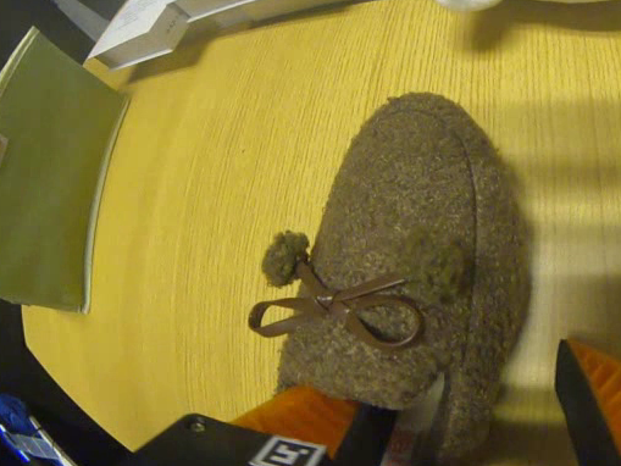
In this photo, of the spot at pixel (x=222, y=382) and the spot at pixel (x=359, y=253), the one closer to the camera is the spot at pixel (x=359, y=253).
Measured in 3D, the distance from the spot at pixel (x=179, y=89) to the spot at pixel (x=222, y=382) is 30.4 cm.
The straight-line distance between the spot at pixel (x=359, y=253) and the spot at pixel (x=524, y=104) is 13.4 cm.
